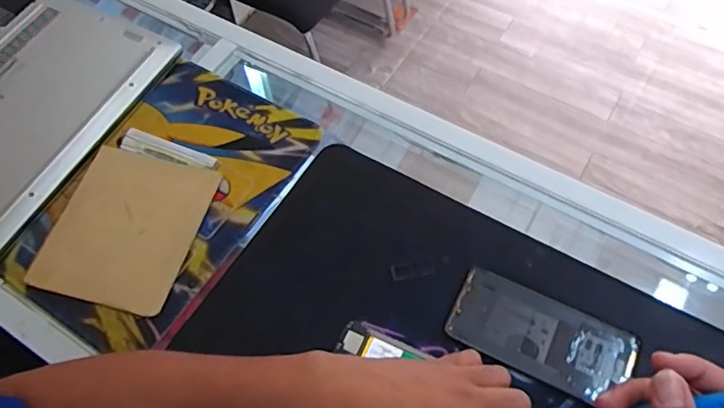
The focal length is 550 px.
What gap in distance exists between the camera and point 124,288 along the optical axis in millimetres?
504

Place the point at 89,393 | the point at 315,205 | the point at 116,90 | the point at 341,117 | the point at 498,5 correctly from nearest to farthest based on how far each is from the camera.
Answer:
1. the point at 89,393
2. the point at 315,205
3. the point at 116,90
4. the point at 341,117
5. the point at 498,5

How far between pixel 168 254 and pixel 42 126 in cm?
21.3

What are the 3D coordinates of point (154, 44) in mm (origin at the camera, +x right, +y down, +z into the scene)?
(-237, -183, 629)

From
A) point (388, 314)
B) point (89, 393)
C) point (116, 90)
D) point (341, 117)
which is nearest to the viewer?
point (89, 393)

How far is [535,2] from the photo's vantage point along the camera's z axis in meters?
2.05

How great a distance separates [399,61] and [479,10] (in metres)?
0.40

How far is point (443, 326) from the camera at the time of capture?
0.48 meters

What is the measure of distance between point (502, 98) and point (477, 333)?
152.2 centimetres

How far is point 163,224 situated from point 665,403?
0.43 m

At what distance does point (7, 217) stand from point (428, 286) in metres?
0.41

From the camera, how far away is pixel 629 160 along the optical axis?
5.699 feet

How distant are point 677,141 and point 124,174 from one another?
1729mm

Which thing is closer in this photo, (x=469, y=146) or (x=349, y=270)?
(x=349, y=270)

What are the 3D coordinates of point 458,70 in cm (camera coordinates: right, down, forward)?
(33.5, -46.6, 191.3)

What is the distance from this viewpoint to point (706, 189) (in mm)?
1658

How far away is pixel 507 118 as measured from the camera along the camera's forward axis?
182.2cm

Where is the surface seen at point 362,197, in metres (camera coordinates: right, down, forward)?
(0.000, -0.006, 0.532)

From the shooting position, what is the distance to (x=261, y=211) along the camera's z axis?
54.1 centimetres

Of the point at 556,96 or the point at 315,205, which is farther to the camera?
the point at 556,96

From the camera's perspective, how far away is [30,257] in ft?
1.76

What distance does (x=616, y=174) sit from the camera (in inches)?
67.36

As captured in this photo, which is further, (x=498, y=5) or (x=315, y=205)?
(x=498, y=5)
